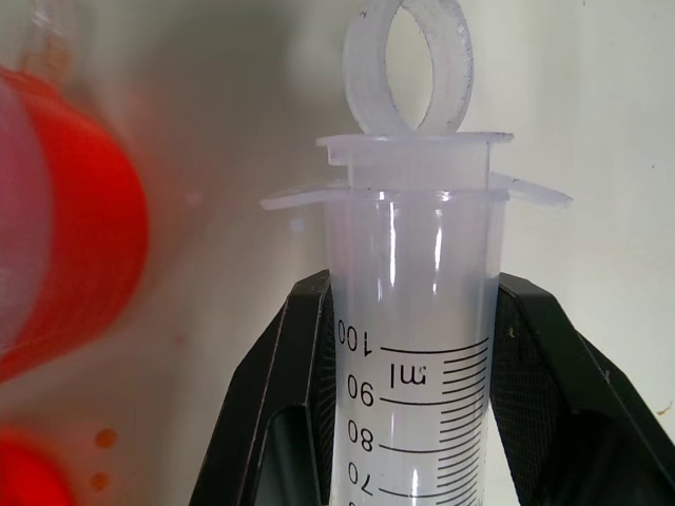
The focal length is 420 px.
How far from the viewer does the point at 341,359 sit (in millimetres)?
85

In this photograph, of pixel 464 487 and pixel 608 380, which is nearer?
pixel 608 380

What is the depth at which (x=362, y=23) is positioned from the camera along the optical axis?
73 mm

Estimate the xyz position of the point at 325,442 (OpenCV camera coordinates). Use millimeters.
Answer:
(-1, 33, 74)

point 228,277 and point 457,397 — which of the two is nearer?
point 457,397

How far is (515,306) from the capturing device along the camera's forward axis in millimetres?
76

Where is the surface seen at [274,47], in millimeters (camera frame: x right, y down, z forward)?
(-18, -68, 137)

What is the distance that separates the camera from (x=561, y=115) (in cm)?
14.3

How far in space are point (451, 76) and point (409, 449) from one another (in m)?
0.07

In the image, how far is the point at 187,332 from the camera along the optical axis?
0.448 feet

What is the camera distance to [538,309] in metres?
0.07

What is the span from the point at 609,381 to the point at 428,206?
1.51 inches

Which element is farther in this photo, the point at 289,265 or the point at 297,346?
the point at 289,265

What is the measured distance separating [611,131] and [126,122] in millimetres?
167

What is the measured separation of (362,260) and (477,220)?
0.02 m

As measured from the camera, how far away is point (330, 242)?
0.08 meters

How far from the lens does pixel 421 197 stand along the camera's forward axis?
7.3 centimetres

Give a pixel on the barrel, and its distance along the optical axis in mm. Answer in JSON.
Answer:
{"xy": [413, 370], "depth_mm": 77}
